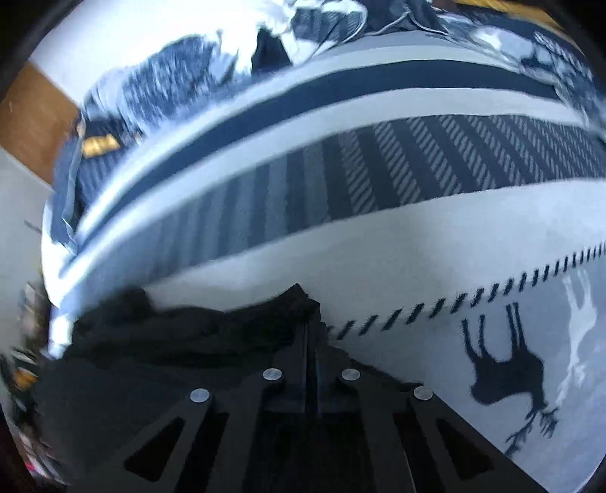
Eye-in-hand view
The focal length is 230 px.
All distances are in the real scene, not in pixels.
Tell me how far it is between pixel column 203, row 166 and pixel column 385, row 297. Taking depth into account, pixel column 203, row 166 and pixel column 385, row 297 are 260 mm apart.
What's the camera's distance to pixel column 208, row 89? Looking through the camera, pixel column 208, row 89 is about 383 mm away.
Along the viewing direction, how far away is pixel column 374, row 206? The depth at pixel column 374, row 206 is 151 mm.
